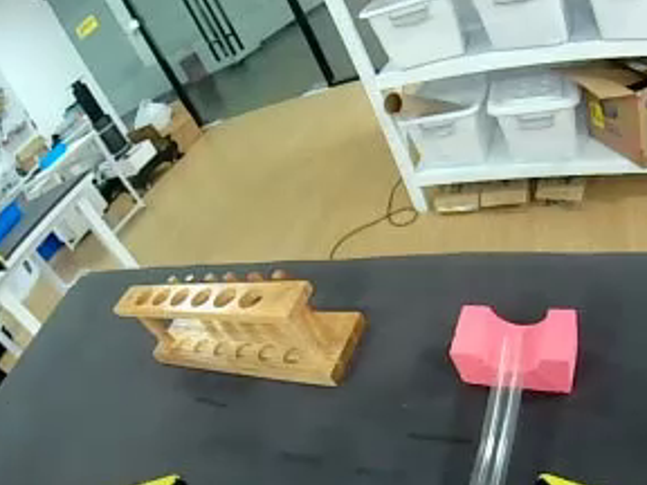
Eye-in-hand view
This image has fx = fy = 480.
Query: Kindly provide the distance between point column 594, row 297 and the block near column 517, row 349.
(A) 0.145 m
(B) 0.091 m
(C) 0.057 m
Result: B
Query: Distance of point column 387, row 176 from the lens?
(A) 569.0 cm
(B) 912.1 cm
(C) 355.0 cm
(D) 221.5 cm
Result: D
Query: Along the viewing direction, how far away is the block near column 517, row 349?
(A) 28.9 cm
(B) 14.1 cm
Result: A
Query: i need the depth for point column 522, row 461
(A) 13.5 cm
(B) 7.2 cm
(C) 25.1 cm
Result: C
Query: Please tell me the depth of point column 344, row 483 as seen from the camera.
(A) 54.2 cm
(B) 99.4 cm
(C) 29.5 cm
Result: C
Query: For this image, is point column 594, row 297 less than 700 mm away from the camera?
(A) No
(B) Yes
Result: B
